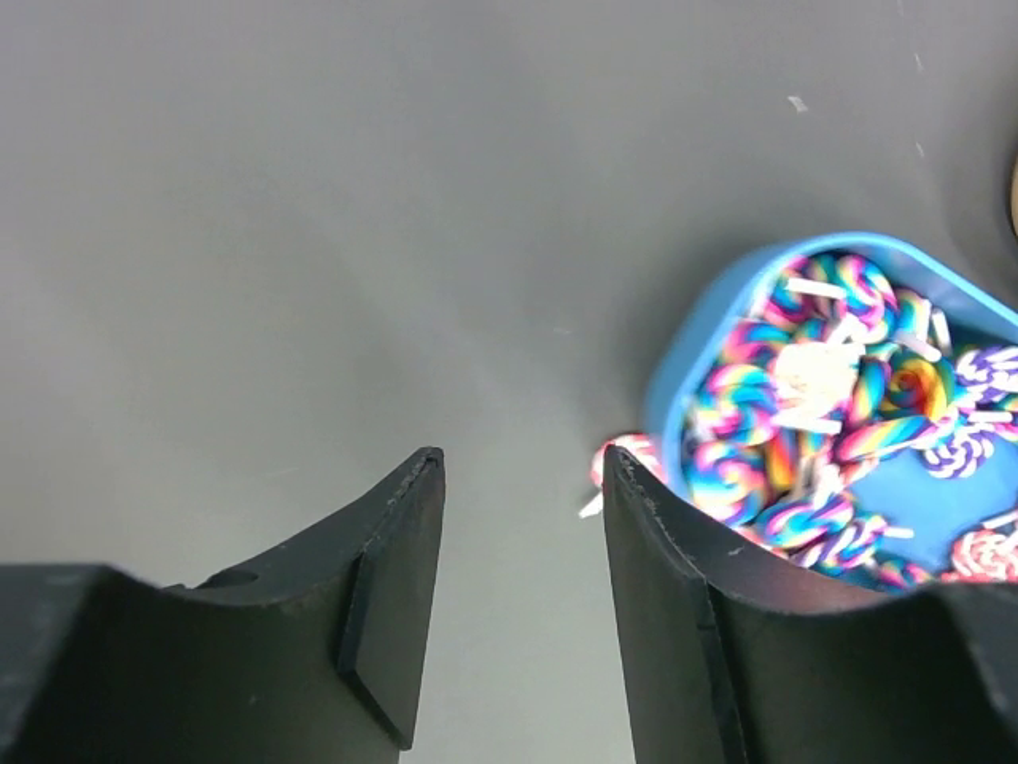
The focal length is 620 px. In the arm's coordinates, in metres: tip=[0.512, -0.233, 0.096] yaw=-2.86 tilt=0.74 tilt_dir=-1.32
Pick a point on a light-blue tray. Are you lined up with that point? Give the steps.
Light-blue tray: at (924, 502)
Where the gripper would land if lowered vertically: (518, 411)
Error right in the image ≈ 0.150 m
Error up in the image ≈ -0.035 m
Image right, in the arm's axes = (cos(yaw), sin(yaw)) = (cos(-2.86), sin(-2.86)) = (-0.961, -0.278)
Image up, in the arm's axes = (-sin(yaw), cos(yaw)) = (0.278, -0.961)
Move = error right × image right + error up × image up = 0.150 × (-0.961, -0.278) + (-0.035) × (0.278, -0.961) = (-0.154, -0.008) m
Target = tip + move = (0.512, -0.233) + (-0.154, -0.008) = (0.358, -0.241) m
Length of the move = √((-0.154)² + (-0.008)²) = 0.154 m
Lined up (within 0.02 m)? 0.154 ≥ 0.02, so no
